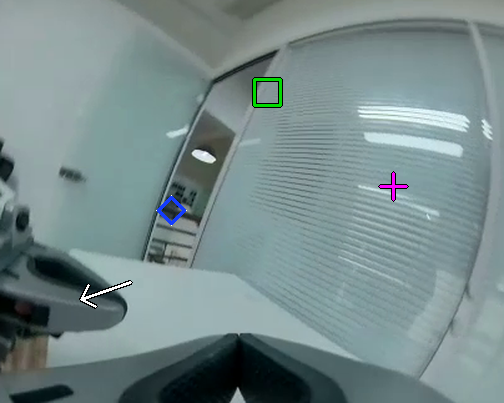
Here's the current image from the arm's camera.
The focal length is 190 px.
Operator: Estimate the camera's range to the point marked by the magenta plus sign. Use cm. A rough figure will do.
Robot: 50
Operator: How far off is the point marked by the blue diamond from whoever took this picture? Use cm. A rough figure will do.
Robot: 201
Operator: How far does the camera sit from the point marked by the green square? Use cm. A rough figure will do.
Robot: 107
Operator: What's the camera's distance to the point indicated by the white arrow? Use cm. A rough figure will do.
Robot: 9
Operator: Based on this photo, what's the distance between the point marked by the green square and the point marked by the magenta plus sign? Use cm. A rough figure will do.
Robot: 88
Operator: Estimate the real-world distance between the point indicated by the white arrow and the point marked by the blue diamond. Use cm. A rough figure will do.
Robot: 207
